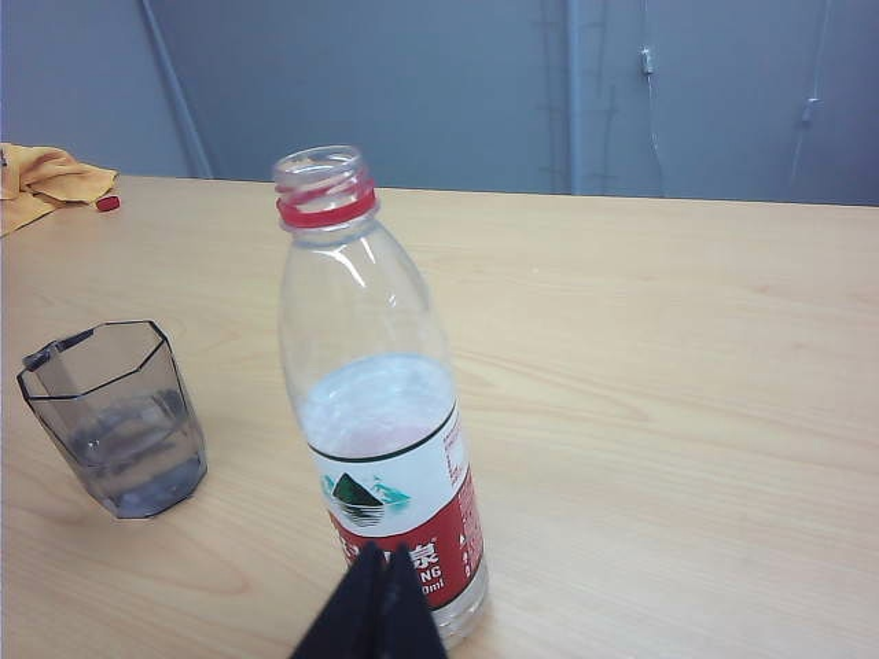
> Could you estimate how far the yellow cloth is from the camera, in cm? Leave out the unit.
99.2
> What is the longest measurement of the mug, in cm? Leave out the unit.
12.1
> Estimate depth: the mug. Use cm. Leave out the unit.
34.5
